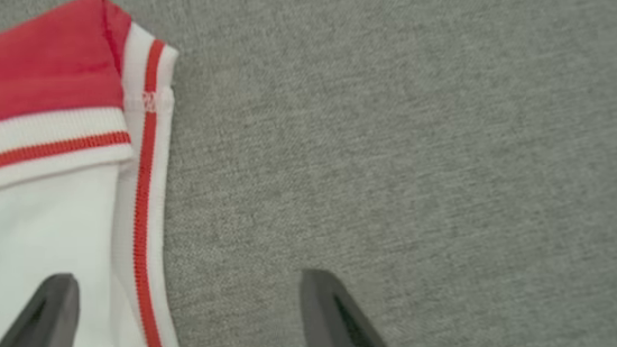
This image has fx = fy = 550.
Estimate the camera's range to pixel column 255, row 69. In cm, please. I'd say 16.6 centimetres.
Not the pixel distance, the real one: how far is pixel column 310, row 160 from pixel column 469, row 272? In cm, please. About 4.9 centimetres.
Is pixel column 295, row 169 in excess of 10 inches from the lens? No.
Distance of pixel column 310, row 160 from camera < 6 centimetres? No.
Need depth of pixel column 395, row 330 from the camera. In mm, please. Depth: 143 millimetres.
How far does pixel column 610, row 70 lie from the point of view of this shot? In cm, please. Its depth is about 17.7 centimetres.
